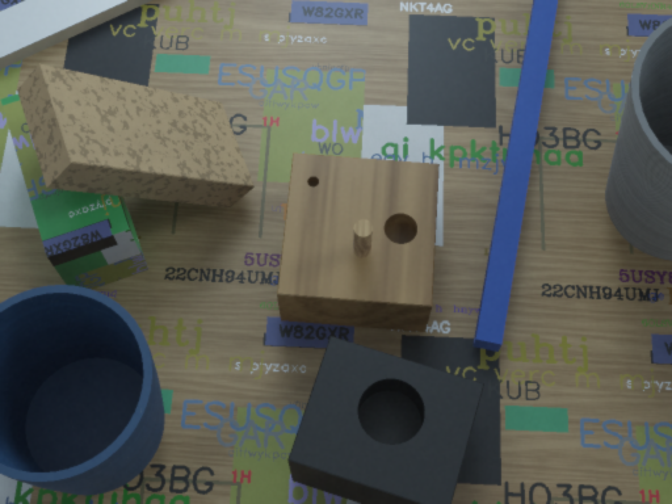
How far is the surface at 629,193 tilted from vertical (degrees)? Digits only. 8
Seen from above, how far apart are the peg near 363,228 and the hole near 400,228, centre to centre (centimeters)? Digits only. 2.0
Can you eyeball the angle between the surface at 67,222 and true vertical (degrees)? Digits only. 90
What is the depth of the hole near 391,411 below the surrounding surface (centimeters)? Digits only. 1.9
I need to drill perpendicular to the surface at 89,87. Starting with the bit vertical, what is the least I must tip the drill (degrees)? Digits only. 46
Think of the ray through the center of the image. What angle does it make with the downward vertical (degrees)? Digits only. 22
